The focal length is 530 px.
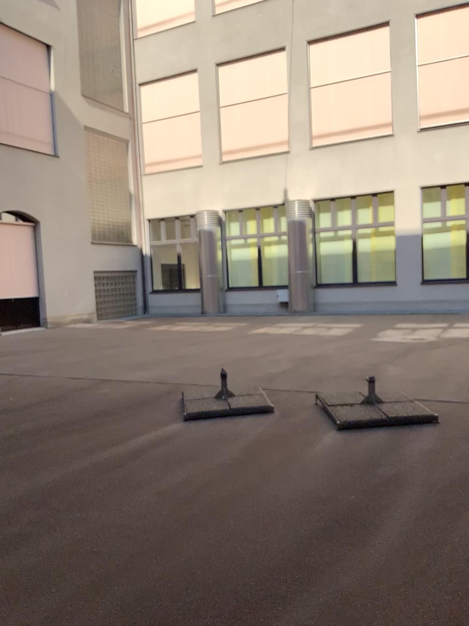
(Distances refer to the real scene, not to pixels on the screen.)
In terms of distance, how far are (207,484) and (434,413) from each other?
7.39ft

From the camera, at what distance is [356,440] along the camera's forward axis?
13.7 feet

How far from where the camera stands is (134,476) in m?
3.71

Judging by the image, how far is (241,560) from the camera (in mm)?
2590

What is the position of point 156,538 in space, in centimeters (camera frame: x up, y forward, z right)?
(-122, 285, -43)

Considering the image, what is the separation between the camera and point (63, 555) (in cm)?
273

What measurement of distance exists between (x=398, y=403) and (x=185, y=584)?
120 inches

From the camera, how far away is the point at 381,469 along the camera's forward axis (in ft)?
11.8

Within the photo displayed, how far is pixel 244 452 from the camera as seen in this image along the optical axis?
13.3ft

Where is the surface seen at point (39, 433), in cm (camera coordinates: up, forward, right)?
(-112, 486, -180)

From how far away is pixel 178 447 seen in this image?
14.0ft

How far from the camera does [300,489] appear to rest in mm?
3355

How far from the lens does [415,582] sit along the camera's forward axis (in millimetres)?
2346

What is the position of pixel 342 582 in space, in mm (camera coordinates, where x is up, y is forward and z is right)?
(-1213, 2371, 478)

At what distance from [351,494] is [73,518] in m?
1.68
